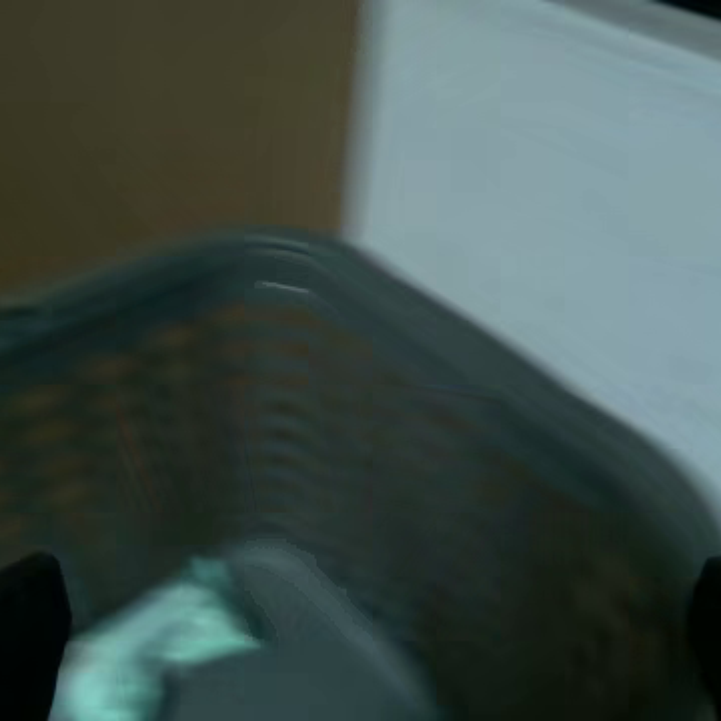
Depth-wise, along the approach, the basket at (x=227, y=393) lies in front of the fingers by 10.2 in.
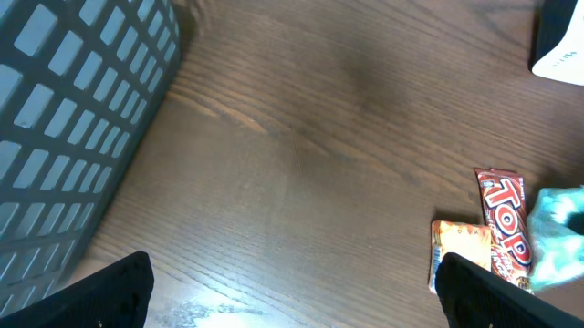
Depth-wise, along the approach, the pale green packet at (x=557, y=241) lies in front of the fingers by 6.2 in.
